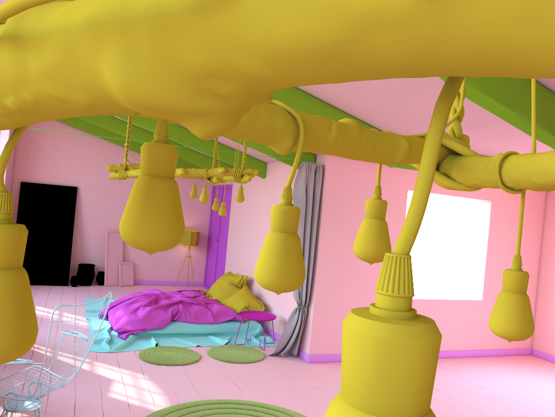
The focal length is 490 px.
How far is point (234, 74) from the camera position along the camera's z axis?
1.04 ft

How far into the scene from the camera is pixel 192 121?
36 cm

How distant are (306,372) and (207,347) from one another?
159 cm

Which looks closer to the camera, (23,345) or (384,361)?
(384,361)

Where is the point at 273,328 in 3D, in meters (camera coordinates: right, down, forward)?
(-0.07, 1.88, 7.59)

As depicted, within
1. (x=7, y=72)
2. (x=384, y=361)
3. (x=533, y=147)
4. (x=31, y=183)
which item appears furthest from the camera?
(x=31, y=183)

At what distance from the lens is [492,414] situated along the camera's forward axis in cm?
549

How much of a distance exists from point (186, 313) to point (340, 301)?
247 cm

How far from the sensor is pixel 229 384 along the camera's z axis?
565 centimetres

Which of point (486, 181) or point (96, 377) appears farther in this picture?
point (96, 377)

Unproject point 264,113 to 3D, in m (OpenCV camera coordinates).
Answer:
(-0.02, -0.18, 0.91)

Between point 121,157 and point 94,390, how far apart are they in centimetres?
729

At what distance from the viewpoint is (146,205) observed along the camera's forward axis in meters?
0.74

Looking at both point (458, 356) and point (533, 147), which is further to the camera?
point (458, 356)

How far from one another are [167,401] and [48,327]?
3293mm

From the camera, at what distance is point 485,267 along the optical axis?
26.1 feet

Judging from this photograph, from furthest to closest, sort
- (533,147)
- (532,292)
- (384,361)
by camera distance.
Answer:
(532,292)
(533,147)
(384,361)

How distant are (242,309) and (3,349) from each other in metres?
7.71

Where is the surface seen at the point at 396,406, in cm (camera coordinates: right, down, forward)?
(7, 11, 27)

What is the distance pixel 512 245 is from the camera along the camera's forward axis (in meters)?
8.17

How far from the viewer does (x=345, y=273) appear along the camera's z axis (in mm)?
6949

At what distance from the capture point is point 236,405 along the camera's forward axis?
4.93 m

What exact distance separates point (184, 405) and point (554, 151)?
458 centimetres
